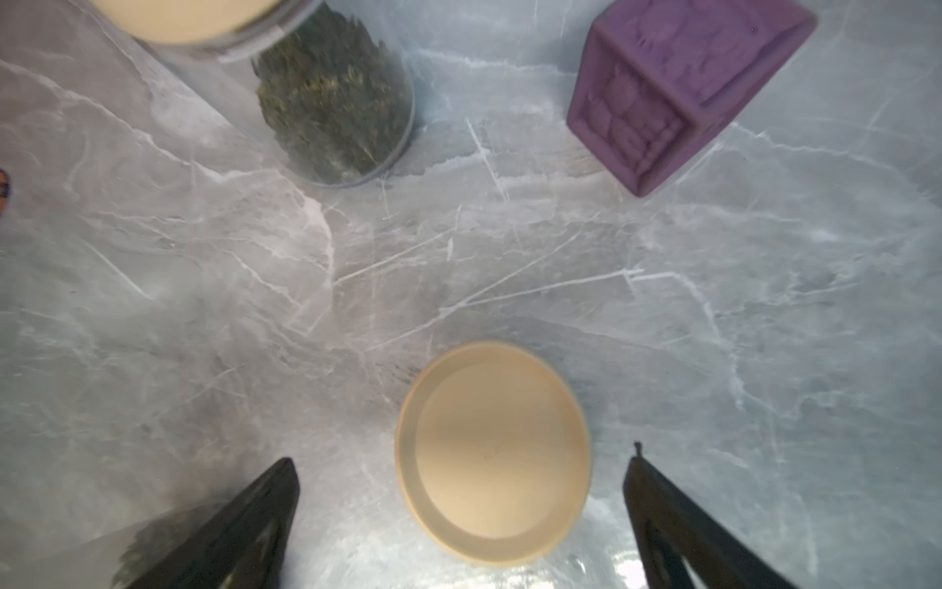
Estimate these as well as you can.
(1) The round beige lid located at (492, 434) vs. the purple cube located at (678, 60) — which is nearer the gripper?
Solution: The round beige lid.
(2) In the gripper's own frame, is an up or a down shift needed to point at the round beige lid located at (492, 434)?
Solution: Down.
